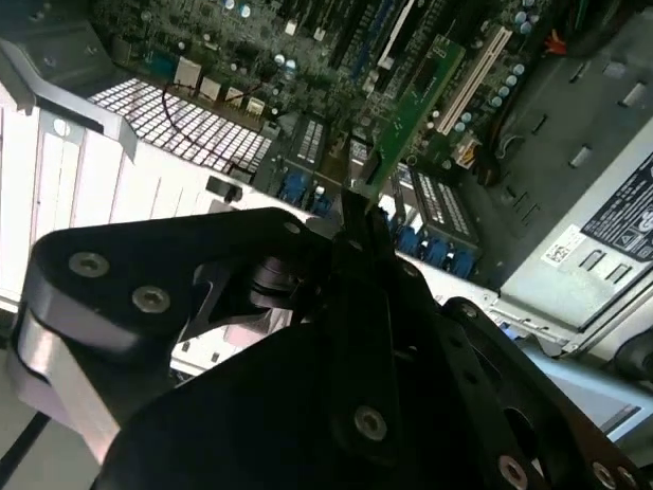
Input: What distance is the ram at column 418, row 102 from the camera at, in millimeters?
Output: 157 millimeters
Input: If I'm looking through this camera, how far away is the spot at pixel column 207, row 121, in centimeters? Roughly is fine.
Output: 30 centimeters
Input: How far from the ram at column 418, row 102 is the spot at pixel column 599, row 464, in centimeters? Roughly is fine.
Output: 12 centimeters
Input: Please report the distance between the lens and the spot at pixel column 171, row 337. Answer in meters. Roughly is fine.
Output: 0.07 meters
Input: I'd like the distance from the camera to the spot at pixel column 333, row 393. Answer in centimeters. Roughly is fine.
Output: 7 centimeters
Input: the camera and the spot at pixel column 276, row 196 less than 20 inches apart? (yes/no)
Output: Yes
